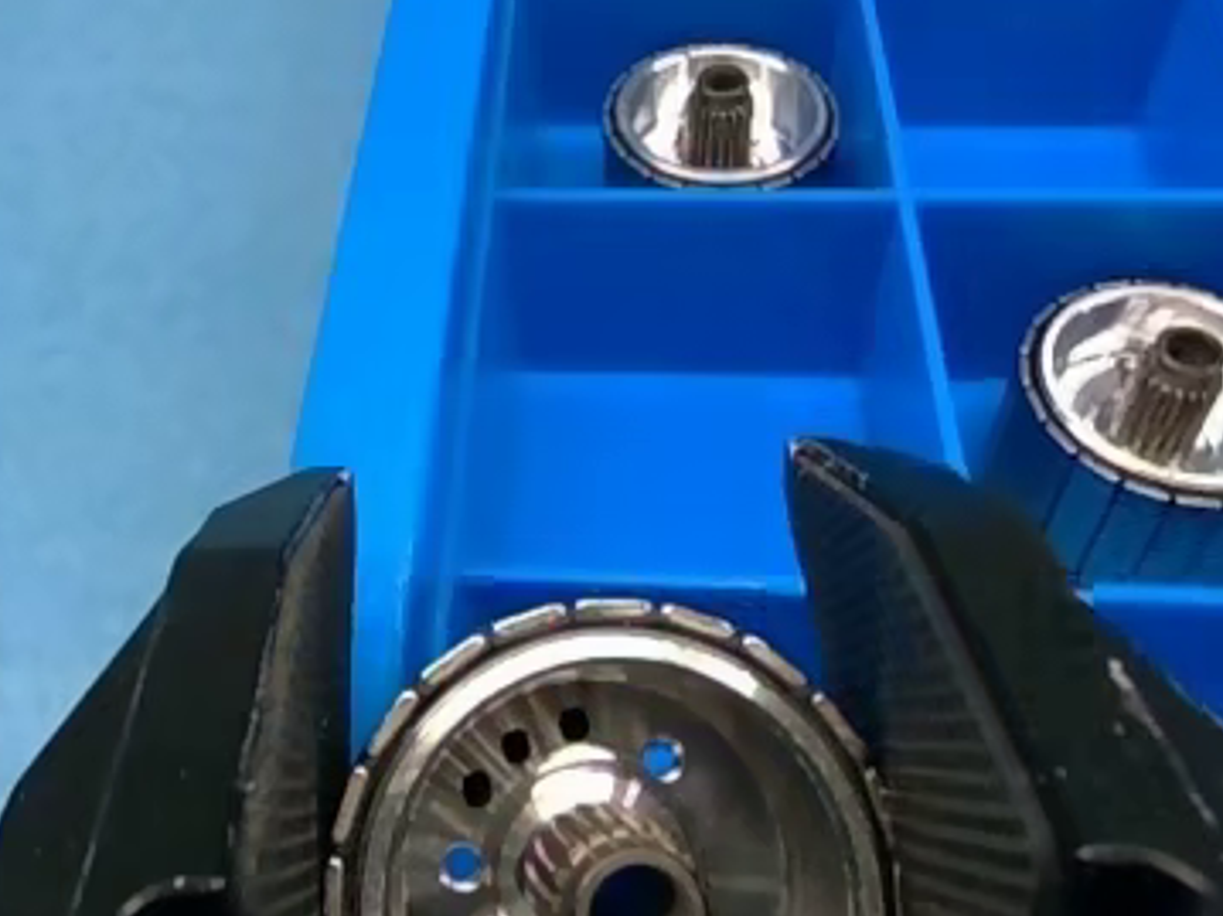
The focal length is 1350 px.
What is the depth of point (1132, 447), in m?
0.157
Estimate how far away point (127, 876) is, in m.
0.064
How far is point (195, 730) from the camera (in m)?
0.072
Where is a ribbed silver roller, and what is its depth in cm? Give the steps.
Location: (611, 880)
Opposite edges: (332, 859), (887, 859)
Span in the image = 887 - 332 = 555 px
Real span ≈ 3.6 cm
Depth = focal length * real span / span in the image = 1350 * 3.6 / 555 = 8.8 cm
